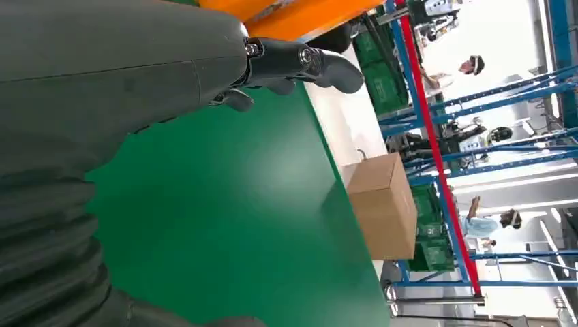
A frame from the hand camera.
1. What's the z-distance of pixel column 335, row 42 from the camera?
About 0.688 metres
2. How far into the scene is pixel column 332, row 46, counting from the camera?
About 0.696 metres
3. How far away does pixel column 183, row 312 sit from the point where this was shot?
About 0.296 metres
4. Determine the distance from pixel column 183, row 312 to pixel column 335, row 42.
About 0.626 metres
